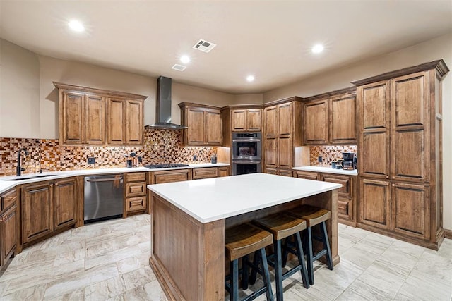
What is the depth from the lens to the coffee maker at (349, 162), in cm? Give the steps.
Edge pixels: (348, 152), (348, 170)
Physical size parallel to the image plane ~ 34.2 cm
Apparent size = 170 - 152 = 18 px
Focal length ~ 200 px
Depth = focal length * physical size / apparent size = 200 * 34.2 / 18 = 380.0 cm
